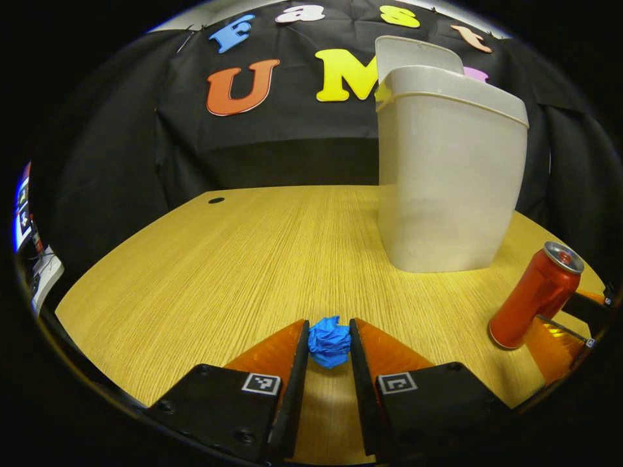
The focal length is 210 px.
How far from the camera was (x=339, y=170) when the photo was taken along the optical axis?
0.669m

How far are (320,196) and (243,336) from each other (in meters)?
0.487

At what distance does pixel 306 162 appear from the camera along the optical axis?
662 mm

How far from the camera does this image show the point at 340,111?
573 millimetres

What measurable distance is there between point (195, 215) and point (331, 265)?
1.468 feet

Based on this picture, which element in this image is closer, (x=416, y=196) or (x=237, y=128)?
(x=416, y=196)

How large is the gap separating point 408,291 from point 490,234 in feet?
0.483

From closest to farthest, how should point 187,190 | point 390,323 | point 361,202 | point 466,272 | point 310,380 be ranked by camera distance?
point 310,380, point 390,323, point 466,272, point 361,202, point 187,190

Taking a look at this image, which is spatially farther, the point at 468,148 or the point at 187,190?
the point at 187,190

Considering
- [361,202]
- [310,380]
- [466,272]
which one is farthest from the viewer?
[361,202]

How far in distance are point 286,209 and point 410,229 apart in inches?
13.43

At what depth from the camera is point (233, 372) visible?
65 millimetres

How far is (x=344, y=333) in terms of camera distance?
0.377 feet

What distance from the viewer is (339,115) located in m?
0.580

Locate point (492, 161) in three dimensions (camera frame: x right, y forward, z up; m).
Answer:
(0.199, 0.152, 0.096)

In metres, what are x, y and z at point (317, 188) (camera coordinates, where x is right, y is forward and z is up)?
(0.016, 0.673, 0.170)

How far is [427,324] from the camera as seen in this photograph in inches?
6.91

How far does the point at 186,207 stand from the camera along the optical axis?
1.977 ft

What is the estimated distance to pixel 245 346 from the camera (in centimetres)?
17.3

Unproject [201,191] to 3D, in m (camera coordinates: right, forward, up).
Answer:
(-0.437, 0.726, 0.191)

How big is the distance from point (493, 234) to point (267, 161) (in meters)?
0.675

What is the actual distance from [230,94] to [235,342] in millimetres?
815

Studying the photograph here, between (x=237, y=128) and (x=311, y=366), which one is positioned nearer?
(x=311, y=366)
